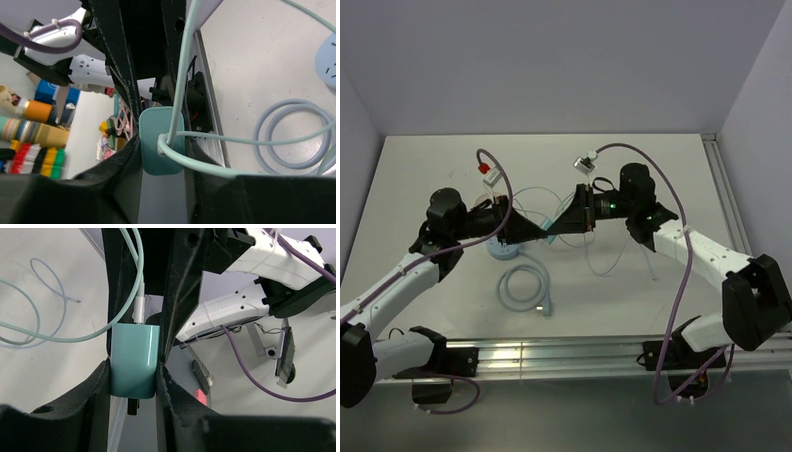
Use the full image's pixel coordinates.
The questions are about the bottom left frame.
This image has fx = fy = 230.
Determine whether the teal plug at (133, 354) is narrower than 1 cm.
No
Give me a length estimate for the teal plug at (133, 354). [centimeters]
4.1 cm
